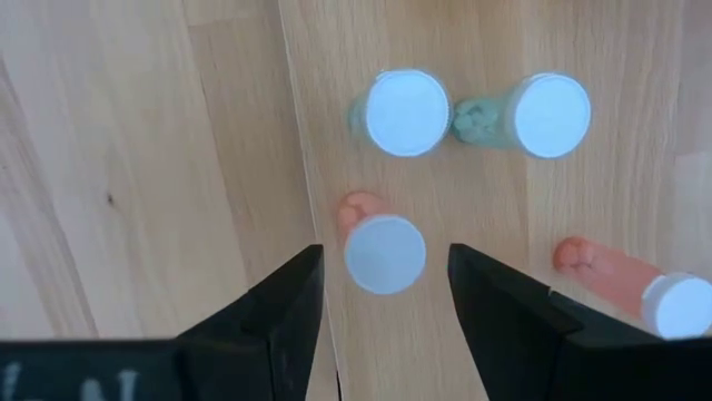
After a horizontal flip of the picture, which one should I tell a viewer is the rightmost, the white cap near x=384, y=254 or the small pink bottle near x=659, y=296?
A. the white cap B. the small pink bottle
A. the white cap
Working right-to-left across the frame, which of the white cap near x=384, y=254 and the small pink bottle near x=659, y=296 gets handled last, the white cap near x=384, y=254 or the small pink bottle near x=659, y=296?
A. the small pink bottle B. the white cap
B. the white cap
